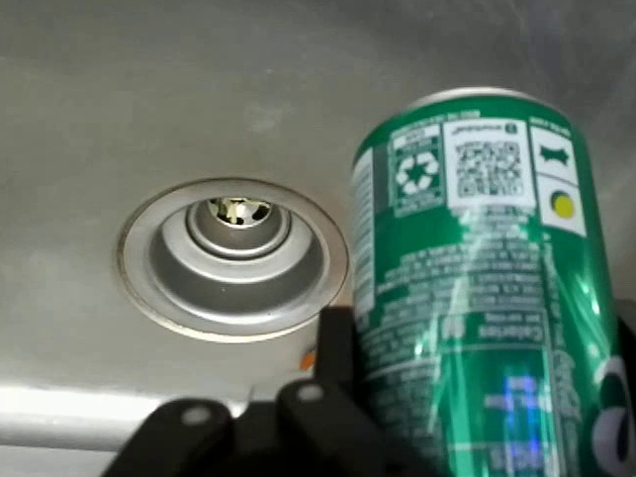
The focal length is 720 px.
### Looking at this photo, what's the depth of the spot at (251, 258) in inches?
16.3 inches

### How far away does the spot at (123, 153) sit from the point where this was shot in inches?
12.4 inches

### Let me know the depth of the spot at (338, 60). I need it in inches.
11.4 inches

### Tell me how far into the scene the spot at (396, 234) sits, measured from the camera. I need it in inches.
5.8 inches

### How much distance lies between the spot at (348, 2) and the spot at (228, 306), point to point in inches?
7.7 inches

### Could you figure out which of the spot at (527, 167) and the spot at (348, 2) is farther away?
the spot at (348, 2)

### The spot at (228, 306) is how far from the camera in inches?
16.1 inches

